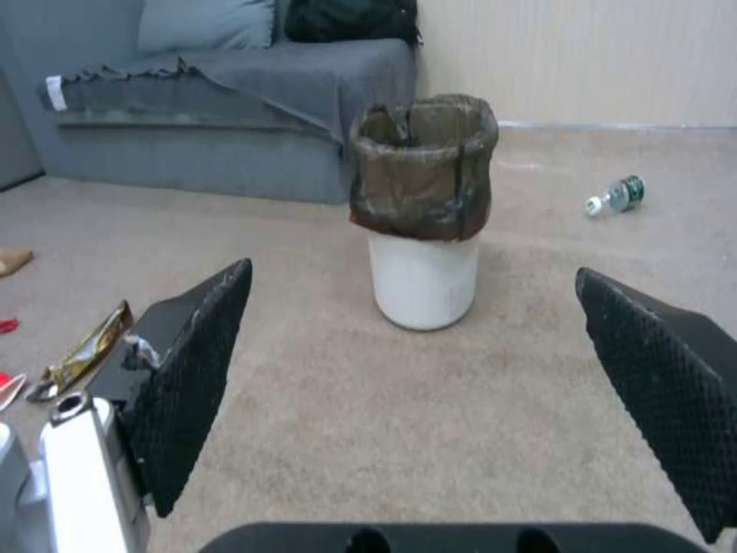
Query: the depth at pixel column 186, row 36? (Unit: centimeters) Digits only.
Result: 153.0
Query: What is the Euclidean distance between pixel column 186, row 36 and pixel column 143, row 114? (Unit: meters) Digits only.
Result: 0.452
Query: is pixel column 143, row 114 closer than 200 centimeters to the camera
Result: yes
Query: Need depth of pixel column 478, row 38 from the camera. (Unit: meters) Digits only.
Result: 1.505
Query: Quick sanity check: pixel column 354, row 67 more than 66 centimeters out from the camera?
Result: yes
